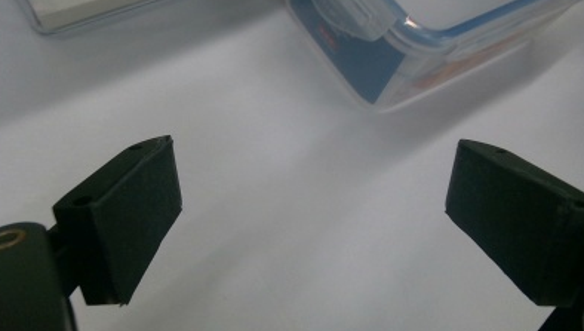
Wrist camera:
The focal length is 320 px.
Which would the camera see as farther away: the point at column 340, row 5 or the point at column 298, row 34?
the point at column 298, row 34

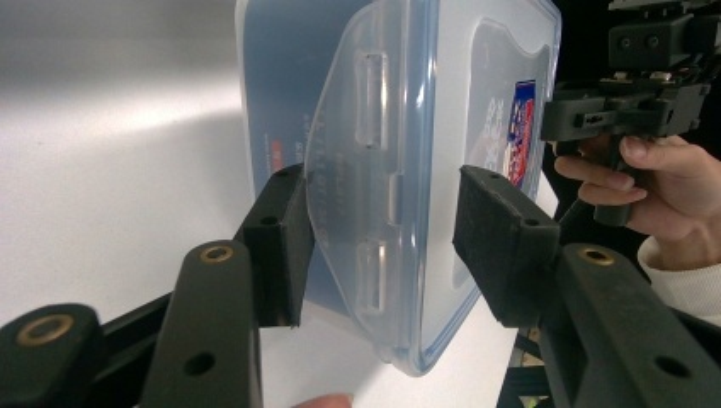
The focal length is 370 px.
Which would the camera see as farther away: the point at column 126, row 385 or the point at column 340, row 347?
the point at column 340, row 347

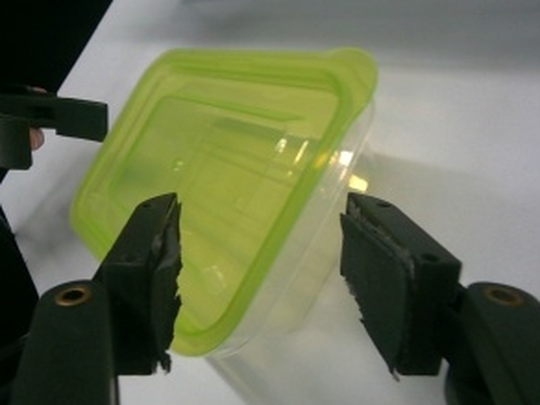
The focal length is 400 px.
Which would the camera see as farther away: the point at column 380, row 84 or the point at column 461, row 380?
the point at column 380, row 84

